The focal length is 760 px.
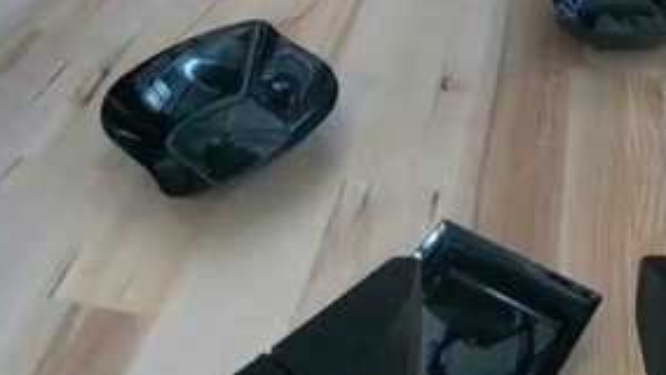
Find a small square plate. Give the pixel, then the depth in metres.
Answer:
[495, 329], 0.243 metres

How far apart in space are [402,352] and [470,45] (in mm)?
304

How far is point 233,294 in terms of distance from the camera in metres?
0.272

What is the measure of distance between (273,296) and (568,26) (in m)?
0.195

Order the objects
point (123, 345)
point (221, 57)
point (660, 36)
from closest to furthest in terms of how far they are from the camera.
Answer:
point (123, 345) < point (221, 57) < point (660, 36)

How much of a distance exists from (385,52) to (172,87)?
10.9 cm

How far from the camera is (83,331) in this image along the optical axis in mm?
266

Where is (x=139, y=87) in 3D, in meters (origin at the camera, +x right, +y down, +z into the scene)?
(-0.074, -0.039, 0.311)

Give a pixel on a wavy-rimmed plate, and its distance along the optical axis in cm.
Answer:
[219,106], 31.0 cm

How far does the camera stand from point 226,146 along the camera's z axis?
0.986 ft

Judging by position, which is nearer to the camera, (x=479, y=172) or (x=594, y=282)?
(x=594, y=282)

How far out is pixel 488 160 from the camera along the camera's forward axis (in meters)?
0.312

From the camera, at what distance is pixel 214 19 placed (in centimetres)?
39.7

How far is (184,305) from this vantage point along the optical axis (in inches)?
10.62

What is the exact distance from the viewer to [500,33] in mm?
378

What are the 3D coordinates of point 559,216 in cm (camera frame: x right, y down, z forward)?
(8.8, 1.1, 28.6)

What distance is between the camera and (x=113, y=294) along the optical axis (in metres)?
0.276

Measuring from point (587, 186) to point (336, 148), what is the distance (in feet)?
0.344

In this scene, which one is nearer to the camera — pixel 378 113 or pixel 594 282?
pixel 594 282
